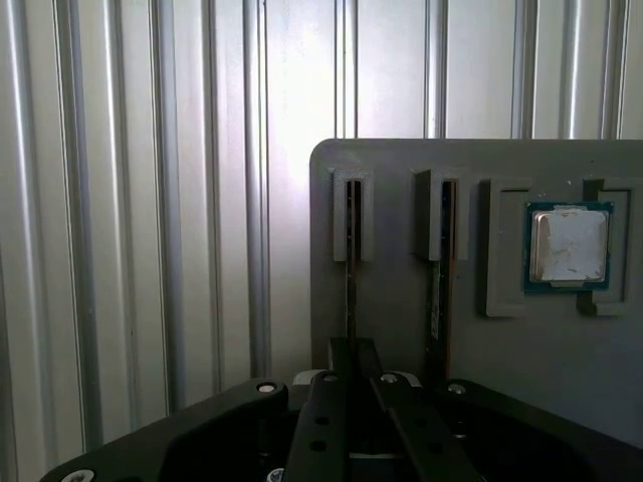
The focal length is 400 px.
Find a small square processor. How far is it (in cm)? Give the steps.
Location: (568, 235)
Edge pixels: (568, 204), (568, 290)
Apparent size = 290 − 204 = 86 px
True size ≈ 3.6 cm
Depth = focal length × true size ÷ apparent size = 400 × 3.6 ÷ 86 = 16.7 cm
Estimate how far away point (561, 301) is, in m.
0.173
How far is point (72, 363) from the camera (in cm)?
18.0
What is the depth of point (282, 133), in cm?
17.1
